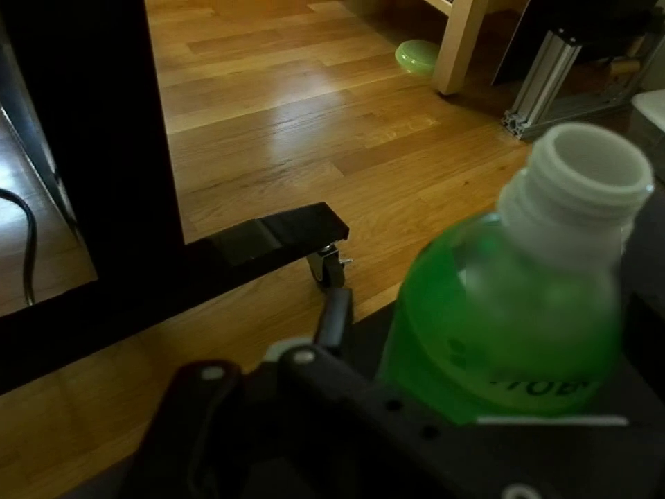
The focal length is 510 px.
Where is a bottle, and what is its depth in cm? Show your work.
Position in the image: (503, 345)
Opposite edges: (424, 248), (618, 298)
Size in the image = √((618 − 424)² + (298 − 248)²) = 200 px
Physical size ≈ 5.5 cm
Depth = focal length × physical size / size in the image = 510 × 5.5 / 200 = 14.0 cm
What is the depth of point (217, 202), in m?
1.014
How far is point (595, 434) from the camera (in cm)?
9.3
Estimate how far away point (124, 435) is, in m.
0.672
